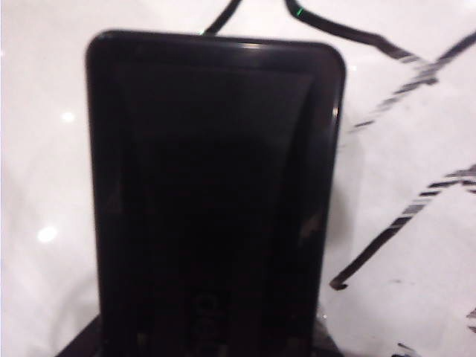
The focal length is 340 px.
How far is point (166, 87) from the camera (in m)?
0.07
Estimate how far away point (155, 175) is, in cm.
7.7
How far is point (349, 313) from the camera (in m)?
0.11
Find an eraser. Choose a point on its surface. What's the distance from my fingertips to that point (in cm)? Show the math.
Where the fingertips would meet: pixel (210, 309), depth ~ 9.6 cm
Eraser: pixel (216, 193), depth ~ 7.8 cm
Forward = object depth - fingertip depth = 7.8 - 9.6 = -1.8 cm
Right of the fingertips ~ 0.3 cm
Down from the fingertips ~ -3.4 cm
Total distance = sqrt(forward**2 + right**2 + down**2) = sqrt((-1.8)**2 + 0.3**2 + (-3.4)**2) = 3.9 cm
